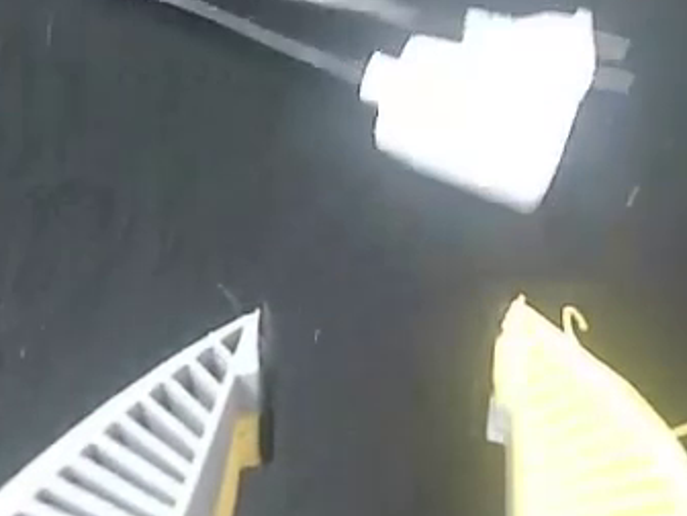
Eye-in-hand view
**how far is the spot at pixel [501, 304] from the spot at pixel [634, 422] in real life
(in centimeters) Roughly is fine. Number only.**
13

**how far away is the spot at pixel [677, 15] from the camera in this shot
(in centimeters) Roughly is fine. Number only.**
28

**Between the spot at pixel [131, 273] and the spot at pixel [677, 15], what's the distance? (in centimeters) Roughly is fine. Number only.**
18

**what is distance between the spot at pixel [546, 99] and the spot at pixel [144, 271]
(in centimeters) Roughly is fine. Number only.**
11

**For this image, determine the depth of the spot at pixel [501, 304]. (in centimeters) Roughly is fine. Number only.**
23

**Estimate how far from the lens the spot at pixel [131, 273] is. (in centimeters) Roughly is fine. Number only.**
23

